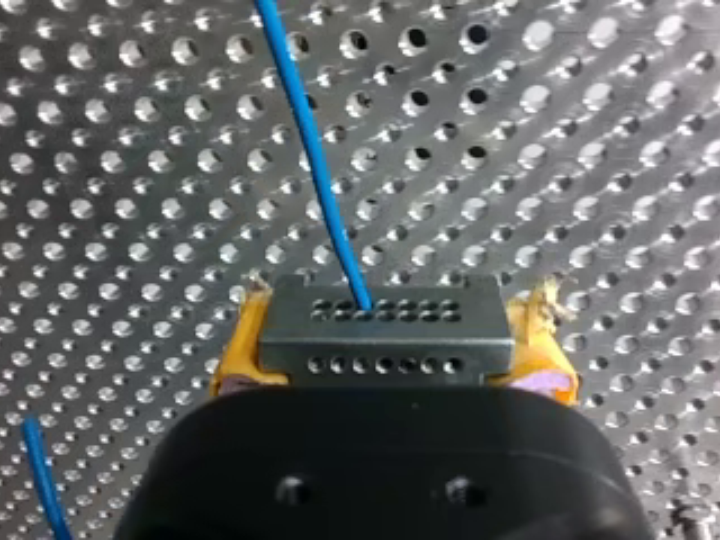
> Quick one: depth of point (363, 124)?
Around 25.0 cm
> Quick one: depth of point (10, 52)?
Around 26.2 cm
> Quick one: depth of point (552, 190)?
Around 24.8 cm
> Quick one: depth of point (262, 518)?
Around 7.1 cm
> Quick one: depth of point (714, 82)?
Around 21.8 cm
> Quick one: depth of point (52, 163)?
Around 28.3 cm
